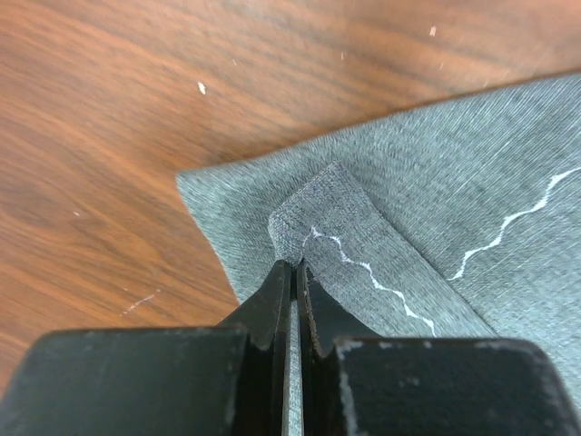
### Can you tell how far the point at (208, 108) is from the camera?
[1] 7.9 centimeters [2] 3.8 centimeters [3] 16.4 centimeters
3

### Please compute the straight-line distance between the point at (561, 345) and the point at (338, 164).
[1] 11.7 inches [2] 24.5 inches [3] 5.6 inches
3

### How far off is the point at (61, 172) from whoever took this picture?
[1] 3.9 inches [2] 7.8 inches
2

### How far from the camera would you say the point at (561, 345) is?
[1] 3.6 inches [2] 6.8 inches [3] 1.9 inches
2

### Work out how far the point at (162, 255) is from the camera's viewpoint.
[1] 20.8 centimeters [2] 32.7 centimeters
1

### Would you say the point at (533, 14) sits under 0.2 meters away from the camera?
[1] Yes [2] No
1

